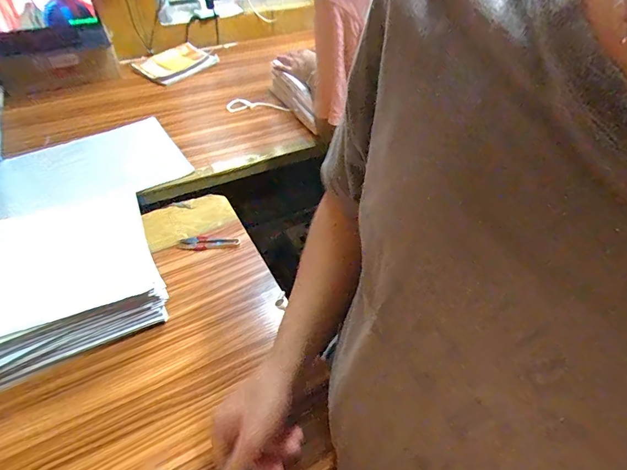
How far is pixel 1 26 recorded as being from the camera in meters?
0.849

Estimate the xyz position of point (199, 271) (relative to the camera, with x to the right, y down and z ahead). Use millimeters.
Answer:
(-183, 58, 612)

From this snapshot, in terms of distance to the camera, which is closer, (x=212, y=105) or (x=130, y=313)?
(x=130, y=313)

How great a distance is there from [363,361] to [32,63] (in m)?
0.991

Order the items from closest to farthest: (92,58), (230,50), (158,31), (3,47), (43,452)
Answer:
(43,452), (3,47), (92,58), (158,31), (230,50)

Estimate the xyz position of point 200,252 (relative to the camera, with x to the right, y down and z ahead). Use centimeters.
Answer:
(-18.8, 2.9, 63.7)

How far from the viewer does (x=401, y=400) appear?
268mm

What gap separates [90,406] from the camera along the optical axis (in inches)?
18.30

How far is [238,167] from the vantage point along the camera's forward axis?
2.694ft

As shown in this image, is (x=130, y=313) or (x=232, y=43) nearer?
(x=130, y=313)

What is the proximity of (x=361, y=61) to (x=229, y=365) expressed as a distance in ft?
1.334

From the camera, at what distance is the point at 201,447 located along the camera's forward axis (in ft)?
1.450

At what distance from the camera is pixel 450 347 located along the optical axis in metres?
0.218

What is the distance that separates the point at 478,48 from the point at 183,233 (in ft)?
1.886

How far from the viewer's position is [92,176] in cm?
91.9

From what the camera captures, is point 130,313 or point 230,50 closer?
point 130,313

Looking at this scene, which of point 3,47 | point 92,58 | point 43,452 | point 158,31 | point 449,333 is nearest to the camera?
point 449,333

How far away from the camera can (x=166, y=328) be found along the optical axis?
53.9cm

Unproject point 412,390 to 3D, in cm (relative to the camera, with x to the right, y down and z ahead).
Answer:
(6.6, 10.4, 25.5)

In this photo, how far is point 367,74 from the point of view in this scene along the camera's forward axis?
28.0 cm

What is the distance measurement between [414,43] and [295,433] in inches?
14.83

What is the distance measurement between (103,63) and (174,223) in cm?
57.7

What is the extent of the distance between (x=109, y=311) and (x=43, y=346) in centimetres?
8.1
